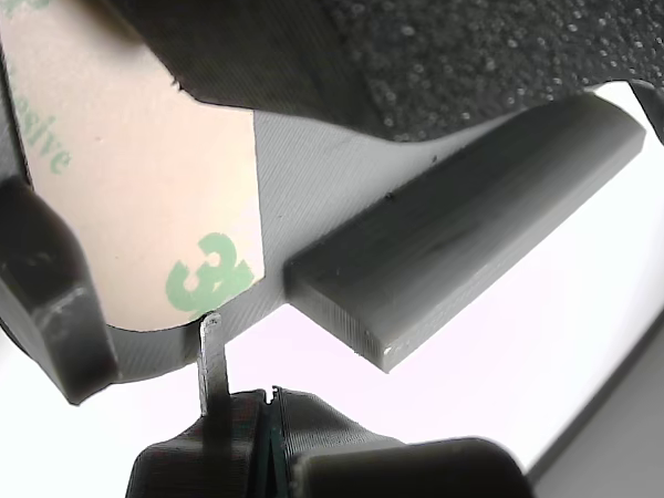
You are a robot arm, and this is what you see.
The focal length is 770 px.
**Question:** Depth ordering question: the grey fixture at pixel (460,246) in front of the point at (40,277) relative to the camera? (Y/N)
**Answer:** N

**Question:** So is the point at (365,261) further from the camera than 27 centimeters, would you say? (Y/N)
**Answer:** N

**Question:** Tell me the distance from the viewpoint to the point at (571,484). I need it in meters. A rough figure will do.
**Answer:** 0.68 meters

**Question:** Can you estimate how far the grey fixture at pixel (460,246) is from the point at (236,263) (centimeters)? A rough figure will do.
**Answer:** 4 centimeters

